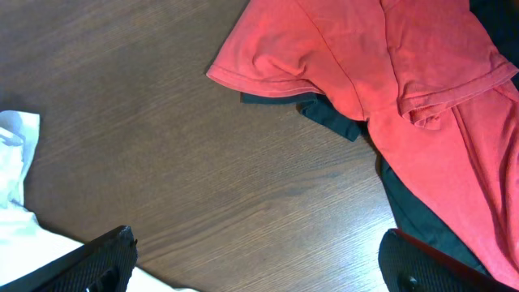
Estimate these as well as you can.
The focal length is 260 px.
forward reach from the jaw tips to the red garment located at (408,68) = 26.6 cm
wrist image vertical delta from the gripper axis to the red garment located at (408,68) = up 2.3 cm
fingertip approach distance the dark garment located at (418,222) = 18.3 cm
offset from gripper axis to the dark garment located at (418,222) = right 19.8 cm; down 14.9 cm
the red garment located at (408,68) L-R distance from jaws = right 18.7 cm
